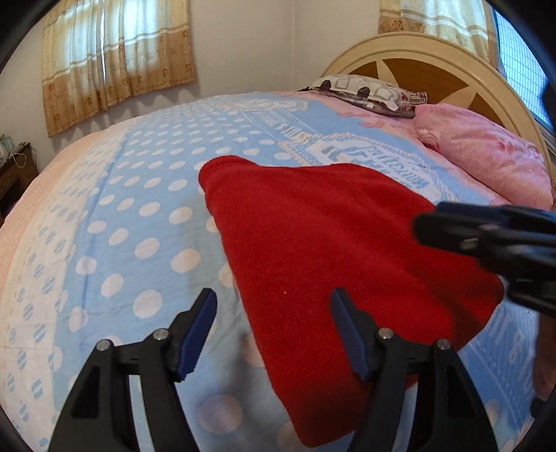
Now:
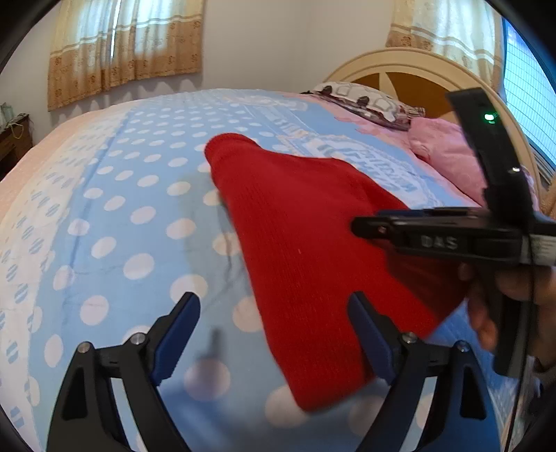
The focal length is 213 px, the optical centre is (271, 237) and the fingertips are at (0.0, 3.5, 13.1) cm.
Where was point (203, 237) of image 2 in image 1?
[208, 269]
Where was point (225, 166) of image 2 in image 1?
[218, 194]
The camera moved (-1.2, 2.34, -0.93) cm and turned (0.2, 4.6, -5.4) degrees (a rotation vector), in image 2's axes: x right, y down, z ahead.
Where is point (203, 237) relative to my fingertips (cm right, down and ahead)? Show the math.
In image 1: (208, 269)
Lens distortion: small
Corrected for the turn = (208, 269) rotated by (-0.2, -4.6, 5.4) degrees = (186, 264)
Disparity in y = 264 - 237 = 27 px
Pixels from centre = 264 - 237 = 27 px
Depth = (focal length * move down - pixels from centre * move ahead) / disparity = (213 * 2.34 - 27 * (-0.93)) / 27 = (498.42 - (-25.11)) / 27 = 523.53 / 27 = 19.4 cm
Right of the camera: about -6.5 cm
Down from the camera: about 0.1 cm
From the fingertips = (right, down, depth) - fingertips = (-6.5, 0.1, 19.4) - (0.0, 3.5, 13.1) = (-6.5, -3.4, 6.3) cm
Between the fingers? no
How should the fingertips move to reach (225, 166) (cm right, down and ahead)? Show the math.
In image 1: (218, 194)
Lens distortion: too large to triangulate
Depth: about 19.8 cm
Right of the camera: about -4.5 cm
Down from the camera: about -6.9 cm
From the fingertips = (right, down, depth) - fingertips = (-4.5, -6.9, 19.8) - (0.0, 3.5, 13.1) = (-4.5, -10.4, 6.7) cm
Between the fingers? no
